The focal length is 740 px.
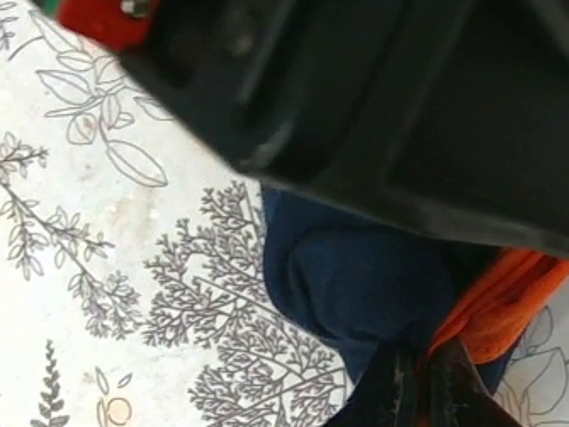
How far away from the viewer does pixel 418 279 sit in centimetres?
12.7

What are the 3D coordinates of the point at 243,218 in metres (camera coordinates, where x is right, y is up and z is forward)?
(-0.010, -0.002, 0.204)

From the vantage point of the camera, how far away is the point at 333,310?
13.1 centimetres

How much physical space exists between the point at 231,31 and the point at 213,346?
152mm

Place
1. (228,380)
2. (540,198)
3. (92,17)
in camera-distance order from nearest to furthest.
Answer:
(92,17), (540,198), (228,380)

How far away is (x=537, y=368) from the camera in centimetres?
17.7

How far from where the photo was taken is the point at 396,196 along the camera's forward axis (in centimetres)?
6.5

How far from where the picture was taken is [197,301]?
206 mm

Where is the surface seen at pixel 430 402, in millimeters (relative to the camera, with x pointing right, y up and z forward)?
(22, -28, 107)

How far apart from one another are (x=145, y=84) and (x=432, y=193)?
0.095ft

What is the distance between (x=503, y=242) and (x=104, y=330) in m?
0.149

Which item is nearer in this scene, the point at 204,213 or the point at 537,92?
the point at 537,92

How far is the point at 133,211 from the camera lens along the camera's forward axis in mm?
213

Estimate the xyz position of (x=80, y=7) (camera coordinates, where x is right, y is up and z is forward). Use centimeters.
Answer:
(-1.8, 1.9, 7.3)

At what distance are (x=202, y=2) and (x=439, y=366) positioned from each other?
7.2cm

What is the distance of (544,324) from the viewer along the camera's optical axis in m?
0.177

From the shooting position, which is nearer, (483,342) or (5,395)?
(483,342)

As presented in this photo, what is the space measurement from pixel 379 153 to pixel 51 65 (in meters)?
0.185

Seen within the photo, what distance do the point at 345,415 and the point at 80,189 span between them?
0.140 meters

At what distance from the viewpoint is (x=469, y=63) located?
7.8 cm

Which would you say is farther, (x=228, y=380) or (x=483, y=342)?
(x=228, y=380)

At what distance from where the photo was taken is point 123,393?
210 mm

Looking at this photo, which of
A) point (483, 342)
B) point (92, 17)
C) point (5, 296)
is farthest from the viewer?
point (5, 296)
